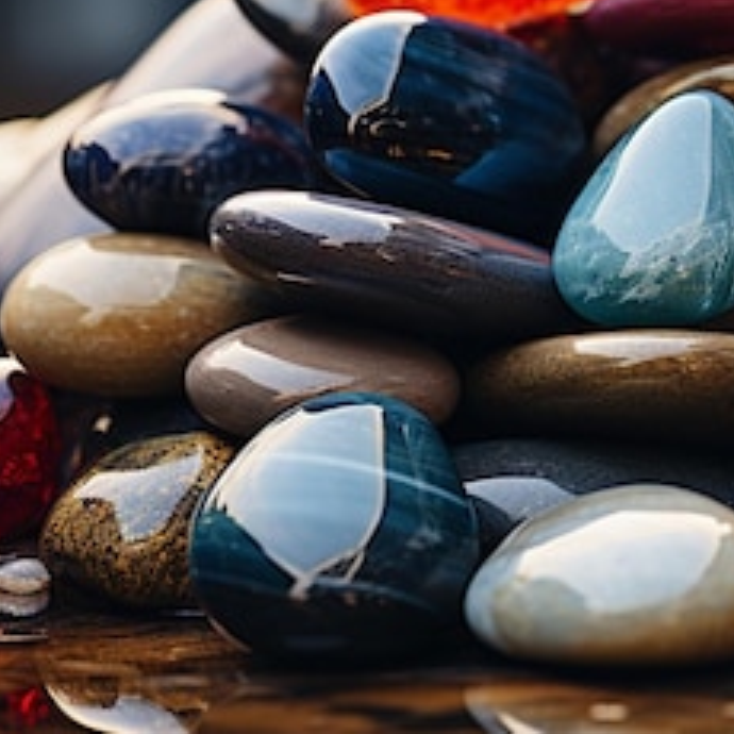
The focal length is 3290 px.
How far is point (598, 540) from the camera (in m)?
0.321
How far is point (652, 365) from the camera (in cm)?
34.8
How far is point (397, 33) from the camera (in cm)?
37.0
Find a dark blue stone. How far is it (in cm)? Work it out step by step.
Pixel: (336, 537)
Opposite edges: (202, 604), (454, 473)
Apparent size = √((454 - 202)² + (604 - 473)²) = 284 px
Actual size ≈ 2.8 cm
Depth = focal length × actual size / apparent size = 3290 × 2.8 / 284 = 32.4 cm
